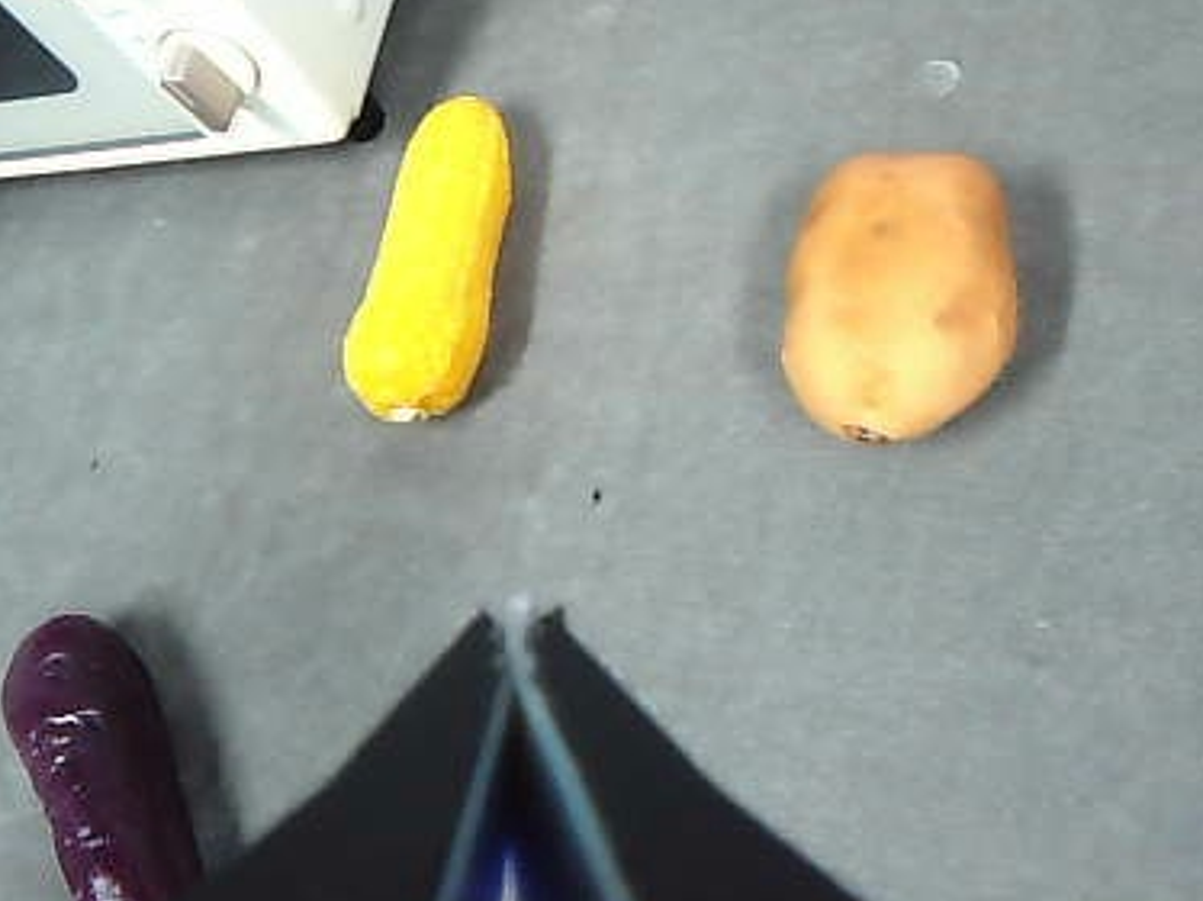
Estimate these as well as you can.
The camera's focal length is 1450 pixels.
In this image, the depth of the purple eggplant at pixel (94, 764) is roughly 17.7 inches.
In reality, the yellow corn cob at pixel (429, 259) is 1.7 inches wide.
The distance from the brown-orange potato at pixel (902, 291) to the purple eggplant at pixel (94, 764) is 11.1 inches.
